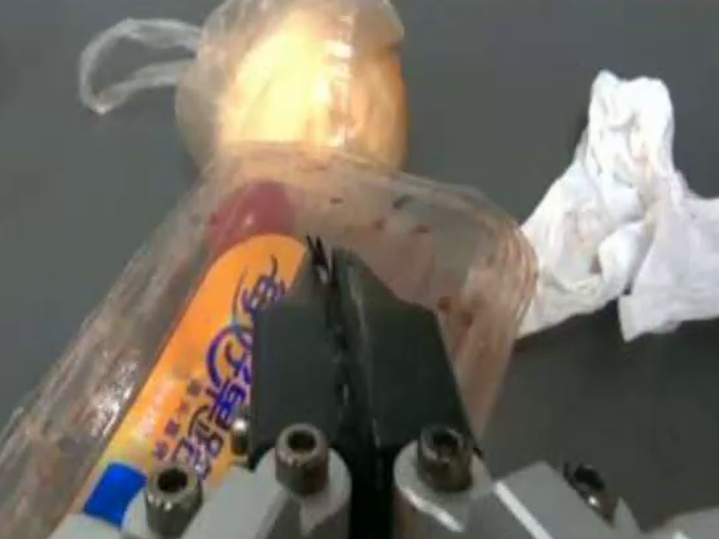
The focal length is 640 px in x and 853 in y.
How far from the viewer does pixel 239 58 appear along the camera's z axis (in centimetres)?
23.6

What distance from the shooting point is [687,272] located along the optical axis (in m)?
0.179

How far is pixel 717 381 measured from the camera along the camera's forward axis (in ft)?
0.640

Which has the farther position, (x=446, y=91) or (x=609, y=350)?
(x=446, y=91)

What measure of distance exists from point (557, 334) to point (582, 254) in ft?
0.069

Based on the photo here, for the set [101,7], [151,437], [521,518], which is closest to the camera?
[521,518]

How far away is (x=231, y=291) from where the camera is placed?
17.4 centimetres

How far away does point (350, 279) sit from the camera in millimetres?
127

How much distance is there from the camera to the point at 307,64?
22.6 cm

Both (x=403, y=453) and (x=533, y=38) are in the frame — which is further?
(x=533, y=38)

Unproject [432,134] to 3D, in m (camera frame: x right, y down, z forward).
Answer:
(0.029, -0.042, 0.277)

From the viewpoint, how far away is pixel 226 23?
258 mm

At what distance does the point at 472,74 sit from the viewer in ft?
0.990

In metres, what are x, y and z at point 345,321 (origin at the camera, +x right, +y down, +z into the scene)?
(-0.003, 0.007, 0.120)

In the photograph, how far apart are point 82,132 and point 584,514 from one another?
0.951ft

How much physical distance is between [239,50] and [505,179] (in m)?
0.107

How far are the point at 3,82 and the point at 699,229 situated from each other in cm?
34.6

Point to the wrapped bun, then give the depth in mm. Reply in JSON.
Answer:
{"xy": [309, 70], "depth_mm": 226}

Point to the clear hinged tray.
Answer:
[83,382]
